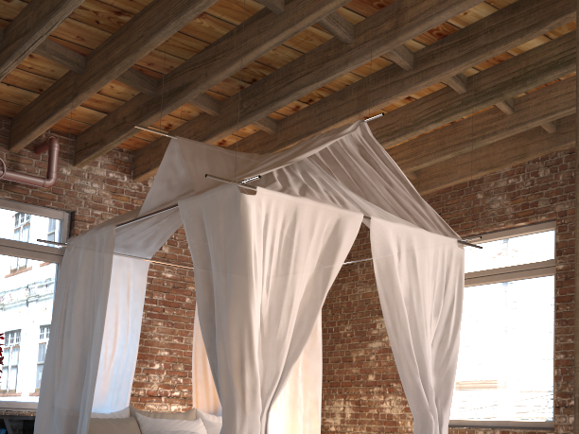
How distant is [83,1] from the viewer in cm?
511

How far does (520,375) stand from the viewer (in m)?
7.09

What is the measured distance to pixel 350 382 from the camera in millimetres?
8662

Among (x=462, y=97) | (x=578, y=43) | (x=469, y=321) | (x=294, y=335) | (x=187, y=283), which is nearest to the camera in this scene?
(x=578, y=43)

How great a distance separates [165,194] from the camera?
5738 millimetres

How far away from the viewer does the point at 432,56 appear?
6.00 m

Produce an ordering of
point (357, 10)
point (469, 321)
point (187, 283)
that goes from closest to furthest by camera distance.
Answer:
point (357, 10)
point (469, 321)
point (187, 283)

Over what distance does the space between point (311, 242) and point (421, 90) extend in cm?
197

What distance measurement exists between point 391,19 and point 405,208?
1.20 m

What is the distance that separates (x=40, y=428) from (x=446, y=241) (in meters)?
3.09

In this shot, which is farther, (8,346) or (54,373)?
(8,346)

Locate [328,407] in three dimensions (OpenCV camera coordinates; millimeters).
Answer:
(428, 2052, 8857)

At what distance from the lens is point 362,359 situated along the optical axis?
858cm

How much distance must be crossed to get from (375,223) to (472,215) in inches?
120

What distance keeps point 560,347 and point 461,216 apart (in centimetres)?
171

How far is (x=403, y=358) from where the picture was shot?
16.6ft

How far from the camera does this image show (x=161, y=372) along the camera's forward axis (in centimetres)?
789

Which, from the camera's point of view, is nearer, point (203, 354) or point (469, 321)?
point (203, 354)

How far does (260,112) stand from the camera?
21.5 ft

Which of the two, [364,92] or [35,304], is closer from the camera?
[364,92]

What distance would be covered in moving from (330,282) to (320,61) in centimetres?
199

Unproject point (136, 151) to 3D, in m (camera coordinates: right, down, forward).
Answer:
(-1.45, -0.60, 8.12)

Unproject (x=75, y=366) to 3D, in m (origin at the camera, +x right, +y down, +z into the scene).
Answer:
(-1.45, 1.01, 5.65)
